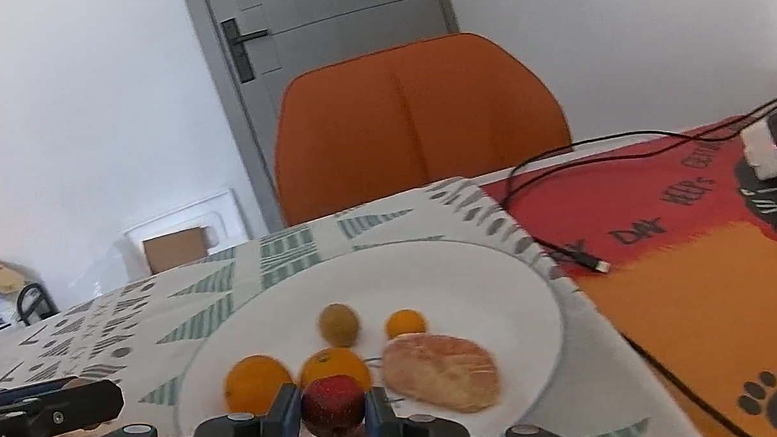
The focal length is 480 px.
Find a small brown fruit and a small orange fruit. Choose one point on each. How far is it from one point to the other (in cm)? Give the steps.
Small brown fruit: pixel (338, 322), depth ~ 29.1 cm
Small orange fruit: pixel (405, 322), depth ~ 27.0 cm
Gap in the image plane ~ 3.8 cm
Depth gap = 29.1 - 27.0 = 2.1 cm
Total distance = sqrt(gap in the image plane**2 + depth gap**2) = sqrt(3.8**2 + 2.1**2) = 4.3 cm
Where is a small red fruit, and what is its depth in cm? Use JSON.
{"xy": [333, 408], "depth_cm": 12.3}
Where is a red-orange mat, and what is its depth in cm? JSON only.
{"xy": [709, 268], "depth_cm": 25.5}
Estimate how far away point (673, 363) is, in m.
0.205
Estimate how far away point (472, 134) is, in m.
0.739
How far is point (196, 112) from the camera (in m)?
1.572
